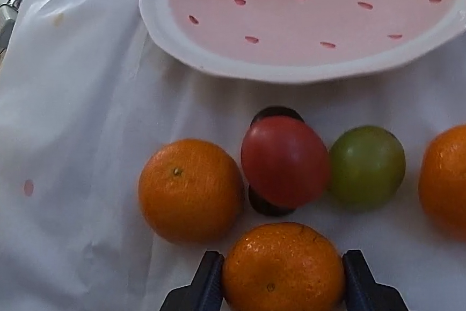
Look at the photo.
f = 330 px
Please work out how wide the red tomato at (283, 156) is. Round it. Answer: I'd put it at 3 centimeters.
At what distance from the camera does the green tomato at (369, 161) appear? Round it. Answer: 11 centimeters, roughly.
